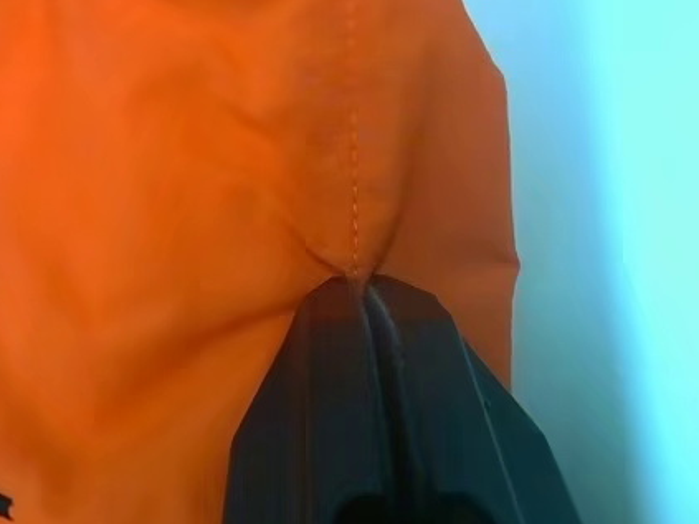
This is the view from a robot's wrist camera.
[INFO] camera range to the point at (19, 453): 96 millimetres.
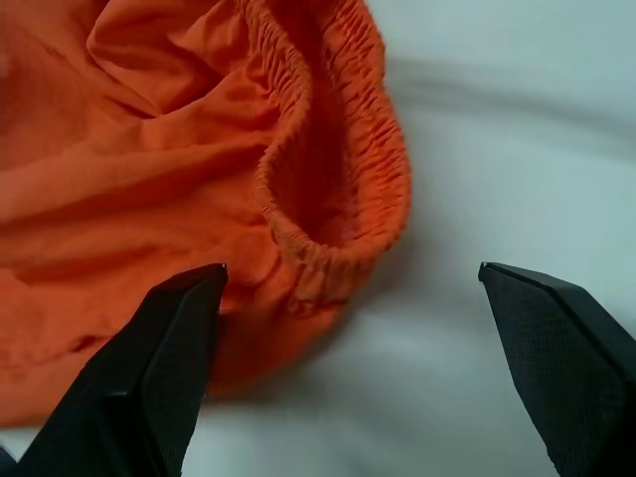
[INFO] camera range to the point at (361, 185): 100 millimetres.
